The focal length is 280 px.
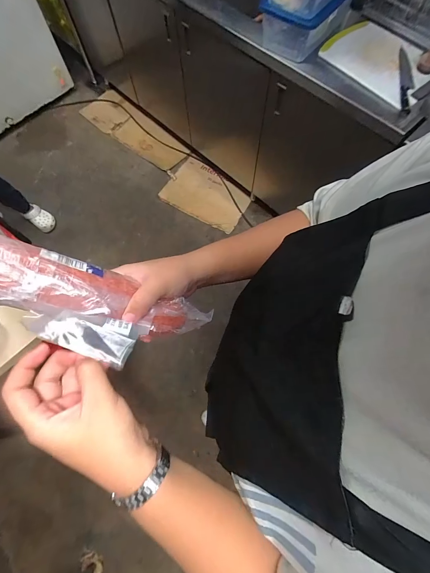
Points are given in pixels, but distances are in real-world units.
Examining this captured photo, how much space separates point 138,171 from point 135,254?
0.616 m

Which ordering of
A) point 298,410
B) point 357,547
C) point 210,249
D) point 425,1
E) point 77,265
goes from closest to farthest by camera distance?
point 357,547 → point 298,410 → point 77,265 → point 210,249 → point 425,1

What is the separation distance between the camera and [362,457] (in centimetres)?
17.2

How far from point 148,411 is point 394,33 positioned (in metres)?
1.642

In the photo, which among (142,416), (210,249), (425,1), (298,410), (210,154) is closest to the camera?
(298,410)

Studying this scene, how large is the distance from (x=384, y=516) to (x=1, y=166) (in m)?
2.338

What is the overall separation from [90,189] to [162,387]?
125.4cm

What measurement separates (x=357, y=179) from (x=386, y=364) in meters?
0.244

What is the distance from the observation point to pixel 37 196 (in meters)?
1.651

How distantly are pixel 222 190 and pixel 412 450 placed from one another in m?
1.725

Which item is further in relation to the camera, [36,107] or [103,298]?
[36,107]

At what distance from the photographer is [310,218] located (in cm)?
40.2

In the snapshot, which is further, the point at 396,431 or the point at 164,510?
the point at 164,510

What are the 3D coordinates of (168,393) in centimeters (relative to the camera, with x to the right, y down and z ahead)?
(-21.9, 50.0, 131.7)

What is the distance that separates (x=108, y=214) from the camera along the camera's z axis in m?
1.748

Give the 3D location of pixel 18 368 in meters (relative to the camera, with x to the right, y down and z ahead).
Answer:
(-0.164, 0.069, 0.235)

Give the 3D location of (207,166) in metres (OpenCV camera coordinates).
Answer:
(-0.046, -0.753, 1.780)

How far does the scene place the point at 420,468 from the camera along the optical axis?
0.149 meters

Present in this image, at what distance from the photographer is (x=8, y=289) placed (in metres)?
0.238

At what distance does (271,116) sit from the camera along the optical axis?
1.113 m

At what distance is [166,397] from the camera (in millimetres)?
1312

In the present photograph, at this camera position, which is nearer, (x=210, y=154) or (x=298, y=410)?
(x=298, y=410)

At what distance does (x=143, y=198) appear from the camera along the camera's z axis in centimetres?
177.9
